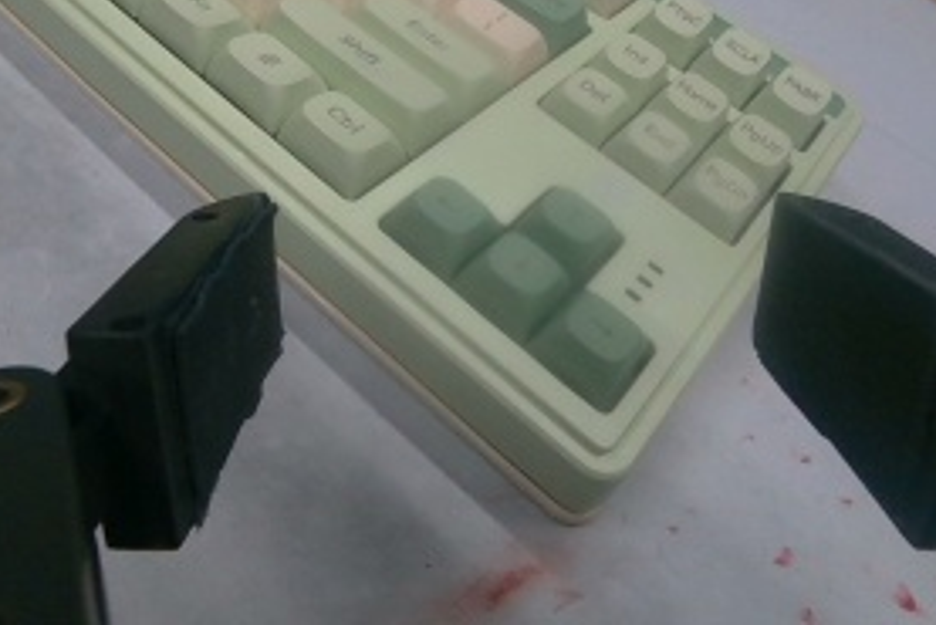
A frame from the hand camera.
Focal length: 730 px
**Estimate the Ctrl key at <336, 136>'s real width, not how big it looks in the image.**
approx. 2.3 cm

**What distance is the Ctrl key at <336, 136> from the camera at?**
approx. 14.9 cm

